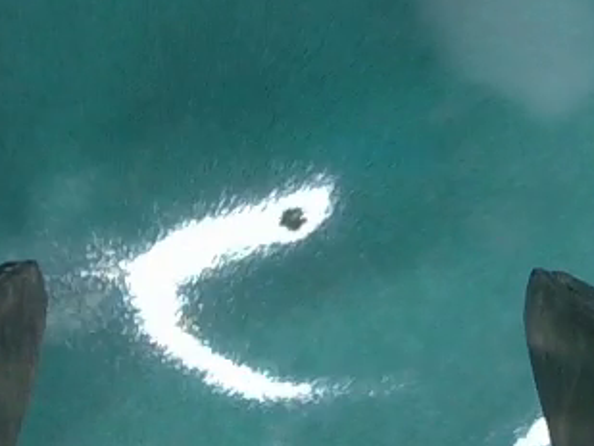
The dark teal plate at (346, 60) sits one hundred sixty-seven millimetres from the camera.
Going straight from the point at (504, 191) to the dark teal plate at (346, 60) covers fifty-one millimetres.
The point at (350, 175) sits one hundred seventy-nine millimetres from the camera.
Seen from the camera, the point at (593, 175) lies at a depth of one hundred ninety-four millimetres.
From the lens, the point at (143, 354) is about one hundred eighty-eight millimetres away.
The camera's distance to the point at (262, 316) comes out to one hundred ninety-one millimetres.
